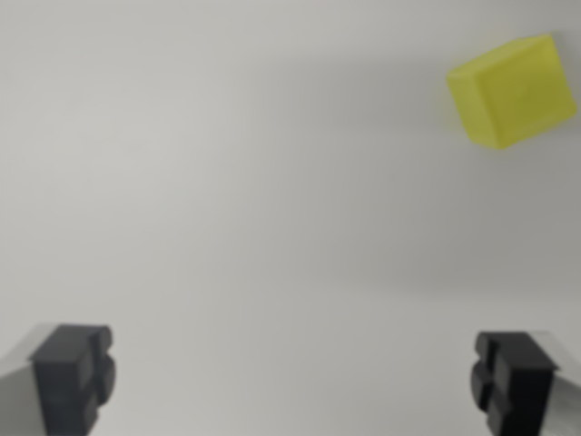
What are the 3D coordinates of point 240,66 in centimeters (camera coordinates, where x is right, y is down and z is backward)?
(-4.3, -11.3, -34.2)

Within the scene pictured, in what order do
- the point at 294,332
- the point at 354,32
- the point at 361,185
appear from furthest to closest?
the point at 294,332
the point at 361,185
the point at 354,32

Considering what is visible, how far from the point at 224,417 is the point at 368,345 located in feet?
0.49

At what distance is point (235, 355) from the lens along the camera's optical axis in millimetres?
406

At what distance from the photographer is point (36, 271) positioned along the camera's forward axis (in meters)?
0.39

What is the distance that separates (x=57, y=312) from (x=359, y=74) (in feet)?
1.04

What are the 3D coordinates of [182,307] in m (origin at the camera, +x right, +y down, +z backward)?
(-0.098, 0.075, -0.394)

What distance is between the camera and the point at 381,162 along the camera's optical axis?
35.8 centimetres

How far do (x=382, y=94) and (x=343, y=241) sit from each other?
0.387 feet

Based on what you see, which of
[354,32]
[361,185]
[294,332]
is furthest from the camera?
[294,332]

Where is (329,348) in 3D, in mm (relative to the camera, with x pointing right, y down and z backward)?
(28, 113, -402)

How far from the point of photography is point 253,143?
356 mm

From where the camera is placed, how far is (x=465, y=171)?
35.9 centimetres

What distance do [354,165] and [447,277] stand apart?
0.401 ft

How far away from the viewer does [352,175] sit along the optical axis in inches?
14.22

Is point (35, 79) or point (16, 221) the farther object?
point (16, 221)

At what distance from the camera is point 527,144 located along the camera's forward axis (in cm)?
35.3

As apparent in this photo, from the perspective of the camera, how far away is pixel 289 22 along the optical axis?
1.092 feet

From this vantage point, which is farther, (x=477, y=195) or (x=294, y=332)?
(x=294, y=332)

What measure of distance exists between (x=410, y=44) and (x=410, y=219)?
0.433 feet

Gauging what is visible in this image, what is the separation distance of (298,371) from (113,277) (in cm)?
17.9

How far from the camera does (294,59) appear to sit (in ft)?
1.11
